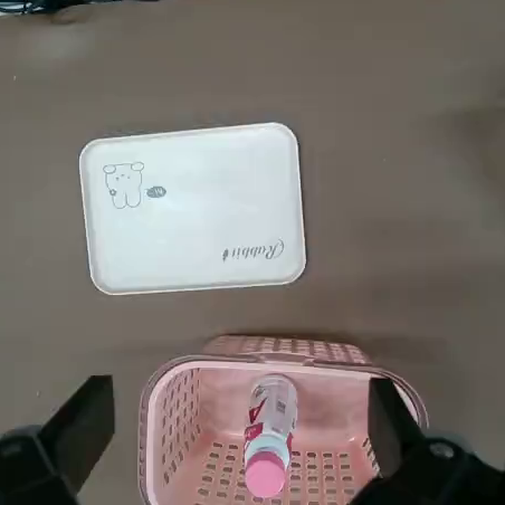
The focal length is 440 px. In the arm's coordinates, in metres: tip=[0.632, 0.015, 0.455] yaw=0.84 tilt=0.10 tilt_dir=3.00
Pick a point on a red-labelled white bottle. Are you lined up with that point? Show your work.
Red-labelled white bottle: pixel (269, 434)
Spot straight below the gripper: (284, 265)
Gap right in the picture: about -0.010 m
Gap up in the picture: about -0.162 m
Picture right, in the arm's axes = (cos(yaw), sin(yaw)) = (cos(0.84), sin(0.84)) = (0.667, 0.745)
Picture up, in the arm's axes = (-sin(yaw), cos(yaw)) = (-0.745, 0.667)
Move = gap right * picture right + gap up * picture up = -0.010 * (0.667, 0.745) + (-0.162) * (-0.745, 0.667) = (0.114, -0.116) m
New position = tip + move = (0.632, 0.015) + (0.114, -0.116) = (0.746, -0.101) m
Length of the move = sqrt(0.114^2 + (-0.116)^2) = 0.163 m
Lined up (within 0.02 m)? 0.163 >= 0.02, so no
